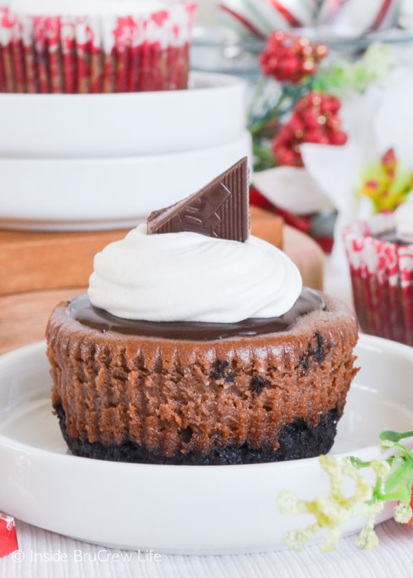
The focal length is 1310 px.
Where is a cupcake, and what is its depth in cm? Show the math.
Location: (200, 343)
Edge pixels: (49, 349), (354, 338)
Apparent size = √((354 - 49)² + (349 - 338)²) = 305 px
Real size ≈ 6.9 cm
Depth = focal length · real size / apparent size = 1310 · 6.9 / 305 = 29.6 cm
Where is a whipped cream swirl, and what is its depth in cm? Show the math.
Location: (193, 278)
Edge pixels: (90, 276), (301, 282)
Apparent size = √((301 - 90)² + (282 - 276)²) = 211 px
Real size ≈ 4.8 cm
Depth = focal length · real size / apparent size = 1310 · 4.8 / 211 = 29.8 cm
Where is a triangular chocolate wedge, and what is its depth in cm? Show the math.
Location: (210, 208)
Edge pixels: (148, 233), (248, 193)
Apparent size = √((248 - 148)² + (233 - 193)²) = 108 px
Real size ≈ 2.5 cm
Depth = focal length · real size / apparent size = 1310 · 2.5 / 108 = 30.3 cm
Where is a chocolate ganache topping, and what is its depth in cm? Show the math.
Location: (193, 328)
Edge pixels: (79, 322), (325, 307)
Apparent size = √((325 - 79)² + (322 - 307)²) = 246 px
Real size ≈ 5.5 cm
Depth = focal length · real size / apparent size = 1310 · 5.5 / 246 = 29.3 cm
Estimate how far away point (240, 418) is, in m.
0.290
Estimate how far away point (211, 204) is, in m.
0.306
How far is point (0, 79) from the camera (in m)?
0.400
